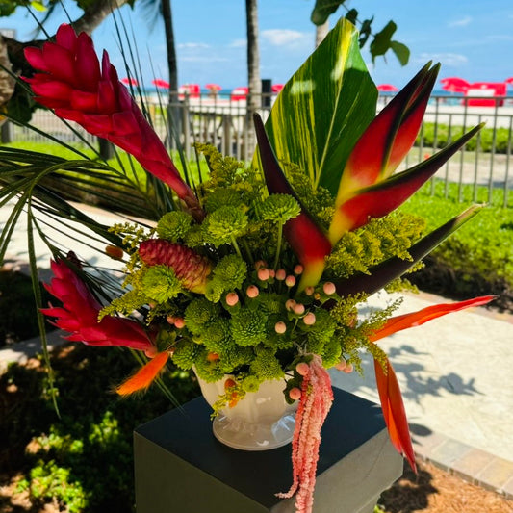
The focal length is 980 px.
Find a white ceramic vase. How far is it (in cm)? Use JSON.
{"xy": [253, 417], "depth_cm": 152.6}
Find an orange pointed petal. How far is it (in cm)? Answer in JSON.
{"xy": [425, 316], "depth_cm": 140.9}
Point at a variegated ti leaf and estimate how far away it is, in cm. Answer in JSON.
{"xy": [324, 108], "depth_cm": 147.2}
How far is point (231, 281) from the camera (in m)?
1.316
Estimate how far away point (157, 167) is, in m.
1.266
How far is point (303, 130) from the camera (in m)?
1.495
